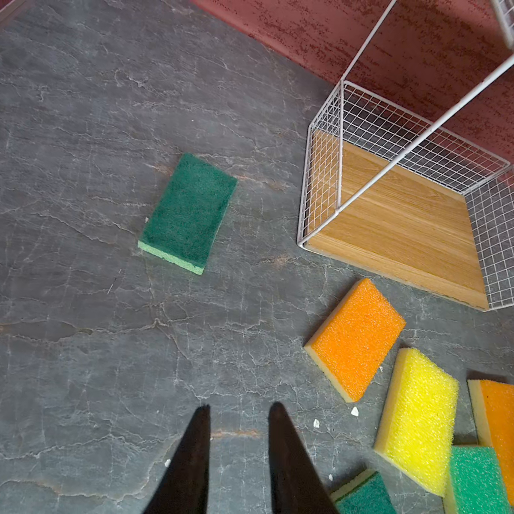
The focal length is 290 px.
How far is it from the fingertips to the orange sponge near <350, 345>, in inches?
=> 10 in, roughly.
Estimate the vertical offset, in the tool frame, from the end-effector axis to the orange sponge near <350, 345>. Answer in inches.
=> The up/down offset of the orange sponge near <350, 345> from the tool axis, in the gripper's frame, is 5 in down.
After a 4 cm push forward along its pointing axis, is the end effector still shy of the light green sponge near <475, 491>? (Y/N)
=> Y
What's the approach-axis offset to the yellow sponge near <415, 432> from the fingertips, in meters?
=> Still 0.12 m.
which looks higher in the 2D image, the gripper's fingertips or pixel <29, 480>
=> The gripper's fingertips are higher in the 2D image.
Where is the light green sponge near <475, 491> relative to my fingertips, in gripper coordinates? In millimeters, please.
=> The fingertips will meet the light green sponge near <475, 491> after a gripper-frame move of 244 mm right, 247 mm down and 99 mm forward.
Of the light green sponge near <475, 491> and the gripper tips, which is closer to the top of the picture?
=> The gripper tips are nearer the top of the picture than the light green sponge near <475, 491>.
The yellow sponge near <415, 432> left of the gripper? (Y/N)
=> N
